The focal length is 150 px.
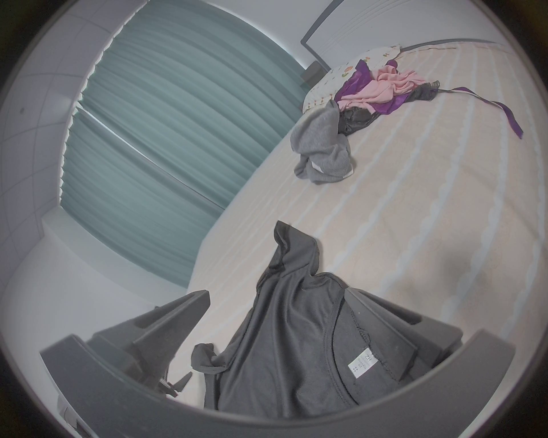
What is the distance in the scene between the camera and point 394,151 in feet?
0.711

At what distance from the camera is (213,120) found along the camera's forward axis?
1.182 meters

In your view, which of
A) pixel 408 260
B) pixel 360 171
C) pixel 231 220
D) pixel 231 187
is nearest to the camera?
pixel 408 260

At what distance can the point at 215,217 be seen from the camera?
1.662 meters

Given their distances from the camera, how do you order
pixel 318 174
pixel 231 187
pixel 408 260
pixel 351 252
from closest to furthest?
1. pixel 408 260
2. pixel 351 252
3. pixel 318 174
4. pixel 231 187

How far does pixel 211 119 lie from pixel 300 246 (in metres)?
1.483

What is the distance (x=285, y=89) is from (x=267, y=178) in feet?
3.810

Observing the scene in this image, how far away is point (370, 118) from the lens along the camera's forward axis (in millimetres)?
317

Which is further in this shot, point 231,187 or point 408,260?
point 231,187

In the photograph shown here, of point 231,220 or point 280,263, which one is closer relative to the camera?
point 280,263

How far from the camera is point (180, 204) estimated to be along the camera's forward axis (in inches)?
59.26

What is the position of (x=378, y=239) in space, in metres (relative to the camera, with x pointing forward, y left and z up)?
(0.178, -0.145, -0.028)

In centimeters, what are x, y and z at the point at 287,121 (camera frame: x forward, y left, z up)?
(133.0, -14.5, 99.0)

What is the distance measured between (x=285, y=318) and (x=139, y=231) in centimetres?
220.7

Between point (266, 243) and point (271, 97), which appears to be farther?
point (271, 97)

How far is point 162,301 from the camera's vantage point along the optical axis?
5.595 ft

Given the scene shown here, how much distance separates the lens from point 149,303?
5.064 ft

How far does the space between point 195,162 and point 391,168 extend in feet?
5.181

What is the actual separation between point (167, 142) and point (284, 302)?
1684 millimetres

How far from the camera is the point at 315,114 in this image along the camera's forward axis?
13.31 inches

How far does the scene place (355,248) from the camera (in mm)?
200

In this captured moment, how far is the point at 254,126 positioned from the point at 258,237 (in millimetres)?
1276

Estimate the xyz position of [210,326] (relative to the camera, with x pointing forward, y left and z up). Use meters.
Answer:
(0.389, 0.202, -0.343)
